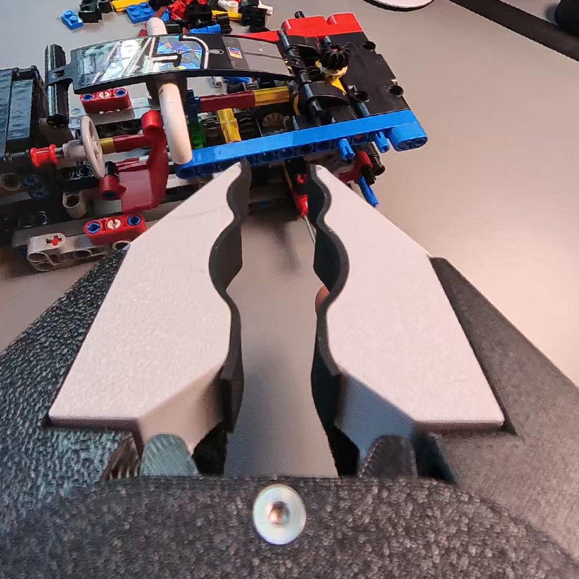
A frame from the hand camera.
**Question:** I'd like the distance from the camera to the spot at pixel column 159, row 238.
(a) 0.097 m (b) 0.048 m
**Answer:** a

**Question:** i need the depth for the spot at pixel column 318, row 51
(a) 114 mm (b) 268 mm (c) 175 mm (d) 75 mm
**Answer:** c

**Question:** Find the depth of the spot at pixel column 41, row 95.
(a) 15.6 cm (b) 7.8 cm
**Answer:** a

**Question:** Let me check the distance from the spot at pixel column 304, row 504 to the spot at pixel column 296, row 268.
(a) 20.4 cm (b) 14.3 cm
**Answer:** b

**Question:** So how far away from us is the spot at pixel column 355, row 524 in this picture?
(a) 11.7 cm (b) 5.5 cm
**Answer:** b

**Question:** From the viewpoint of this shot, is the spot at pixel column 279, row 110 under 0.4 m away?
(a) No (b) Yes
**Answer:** b

